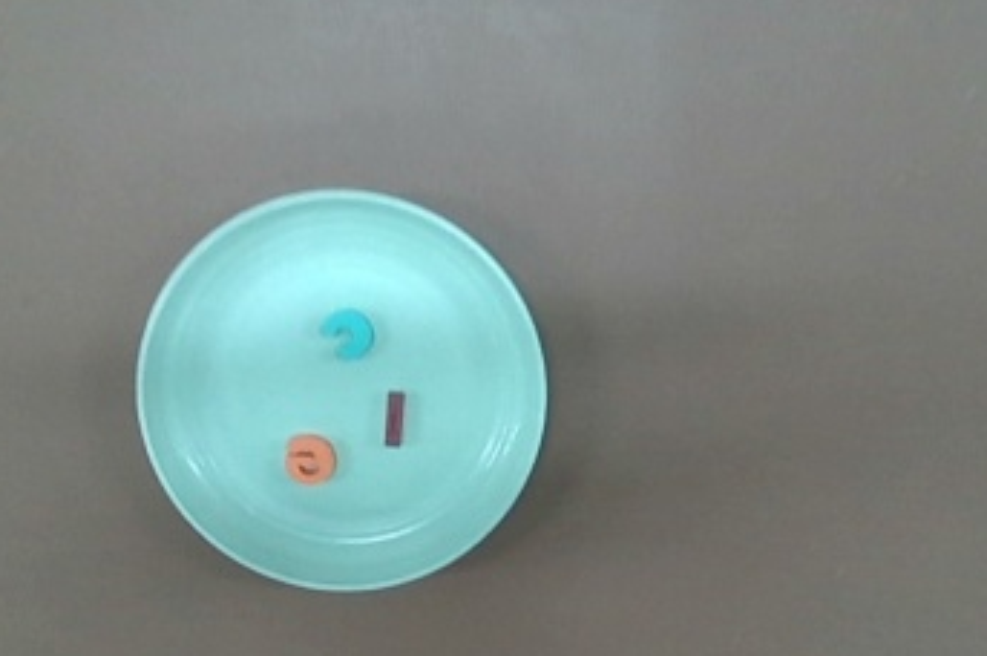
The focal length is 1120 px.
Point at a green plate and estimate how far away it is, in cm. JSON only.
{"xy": [323, 303], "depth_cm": 55.1}
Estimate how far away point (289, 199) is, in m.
0.519
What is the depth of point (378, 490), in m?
0.566
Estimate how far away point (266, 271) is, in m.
0.546
